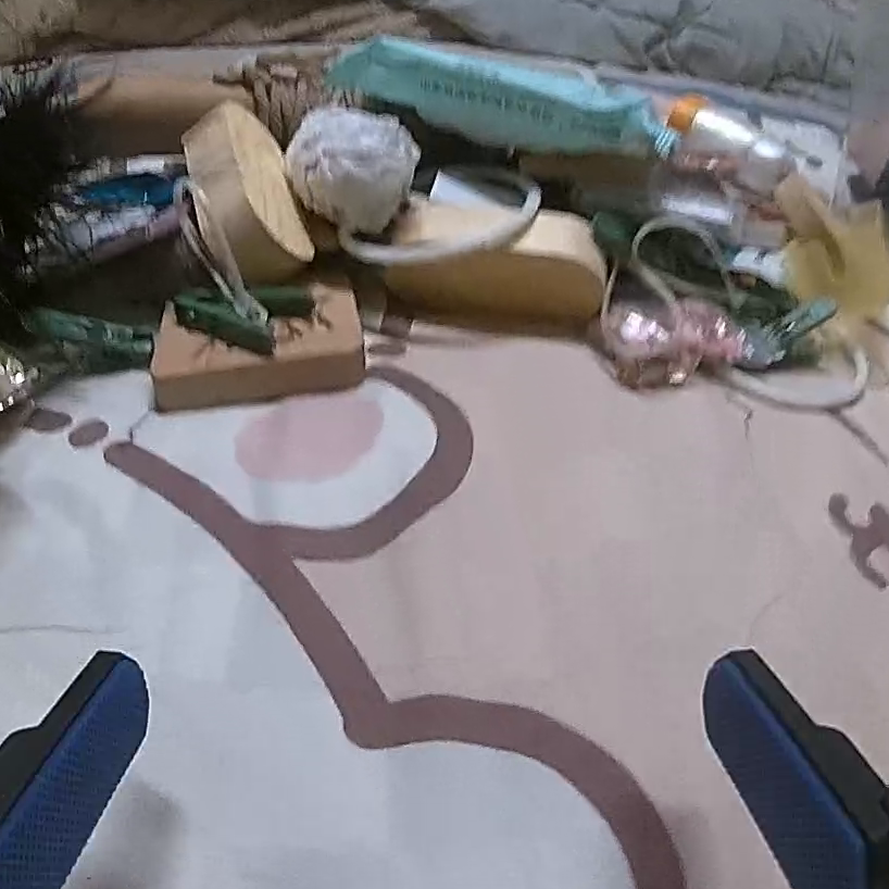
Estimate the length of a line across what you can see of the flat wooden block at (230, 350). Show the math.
Actual span ≈ 7.4 cm
Opposite edges: (151, 362), (363, 332)
Span in the image = √((363 − 151)² + (362 − 332)²) = 214 px
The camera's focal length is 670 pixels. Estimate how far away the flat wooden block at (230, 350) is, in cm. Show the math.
Distance = focal length × actual span / span in the image = 670 × 7.4 / 214 = 23.2 cm
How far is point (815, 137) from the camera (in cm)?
43.1
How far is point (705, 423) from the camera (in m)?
0.218
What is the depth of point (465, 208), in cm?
24.4
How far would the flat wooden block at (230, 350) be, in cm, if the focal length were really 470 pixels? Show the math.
Distance = focal length × actual span / span in the image = 470 × 7.4 / 214 = 16.3 cm
